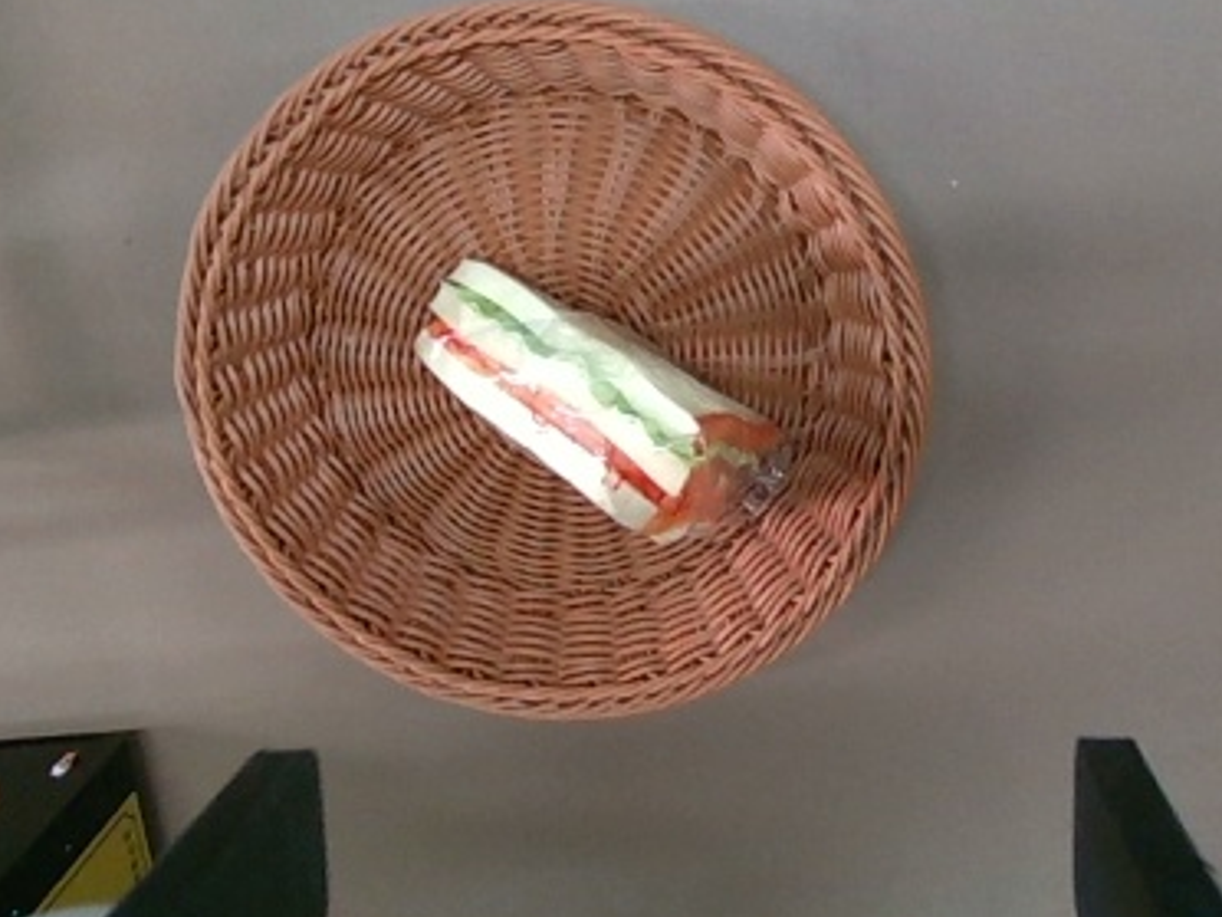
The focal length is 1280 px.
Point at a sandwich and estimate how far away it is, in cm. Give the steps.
Position in the image: (596, 399)
Endpoints: (555, 474), (636, 343)
Apparent size = √((636 - 555)² + (474 - 343)²) = 154 px
True size ≈ 5.6 cm
Distance = focal length × true size / apparent size = 1280 × 5.6 / 154 = 46.5 cm
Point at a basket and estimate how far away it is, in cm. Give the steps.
Position in the image: (320, 478)
Endpoints: (175, 359), (927, 359)
Apparent size = 927 - 175 = 752 px
True size ≈ 29.5 cm
Distance = focal length × true size / apparent size = 1280 × 29.5 / 752 = 50.2 cm
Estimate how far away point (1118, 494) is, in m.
0.572
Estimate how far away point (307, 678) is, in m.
0.587
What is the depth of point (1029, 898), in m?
0.613
